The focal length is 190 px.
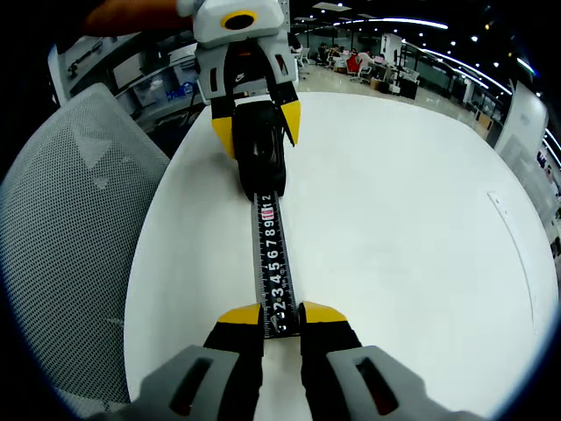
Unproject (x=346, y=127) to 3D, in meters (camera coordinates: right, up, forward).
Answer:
(0.115, 0.164, 0.294)

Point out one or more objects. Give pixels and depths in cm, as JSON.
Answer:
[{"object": "blade", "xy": [273, 254], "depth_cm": 14.2}]

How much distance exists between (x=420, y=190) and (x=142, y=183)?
1.280 feet

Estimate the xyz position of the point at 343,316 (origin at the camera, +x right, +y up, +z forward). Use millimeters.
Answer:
(31, -51, 83)

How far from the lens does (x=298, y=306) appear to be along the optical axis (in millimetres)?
125

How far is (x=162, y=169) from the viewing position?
0.26 metres

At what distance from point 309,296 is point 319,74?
5.29 meters

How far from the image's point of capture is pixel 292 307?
116 millimetres

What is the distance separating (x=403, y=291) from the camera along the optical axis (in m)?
0.12

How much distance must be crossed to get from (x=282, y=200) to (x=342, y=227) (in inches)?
2.61

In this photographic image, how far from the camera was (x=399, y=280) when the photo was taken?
0.13 metres

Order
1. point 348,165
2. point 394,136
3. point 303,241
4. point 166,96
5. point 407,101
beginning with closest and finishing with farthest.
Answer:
point 303,241 → point 348,165 → point 394,136 → point 166,96 → point 407,101

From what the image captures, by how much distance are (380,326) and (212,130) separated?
1.275 feet

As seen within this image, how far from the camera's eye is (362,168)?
0.22 metres

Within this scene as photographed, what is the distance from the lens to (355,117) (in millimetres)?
327

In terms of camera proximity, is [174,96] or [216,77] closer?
[216,77]

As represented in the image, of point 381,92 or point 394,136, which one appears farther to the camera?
point 381,92

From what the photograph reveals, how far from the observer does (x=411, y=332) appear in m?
0.10
